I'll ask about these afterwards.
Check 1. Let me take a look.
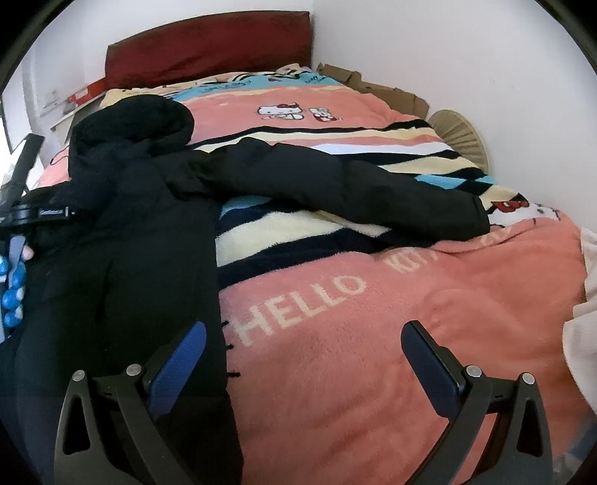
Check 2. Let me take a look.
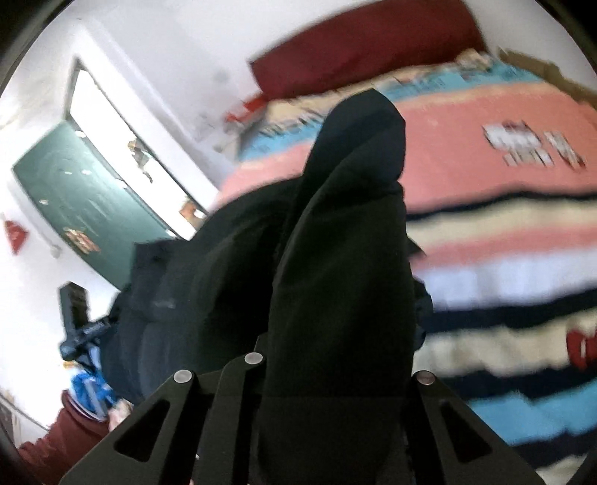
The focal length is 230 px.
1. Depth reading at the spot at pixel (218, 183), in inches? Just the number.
52.2
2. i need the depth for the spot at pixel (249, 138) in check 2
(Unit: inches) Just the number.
52.1
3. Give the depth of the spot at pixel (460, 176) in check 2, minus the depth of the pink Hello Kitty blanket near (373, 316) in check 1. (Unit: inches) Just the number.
4.6
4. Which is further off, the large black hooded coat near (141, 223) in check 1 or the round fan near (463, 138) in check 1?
round fan
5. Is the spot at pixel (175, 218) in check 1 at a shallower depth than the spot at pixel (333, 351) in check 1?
No
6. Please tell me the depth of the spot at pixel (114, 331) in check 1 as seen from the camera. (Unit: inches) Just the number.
4.4
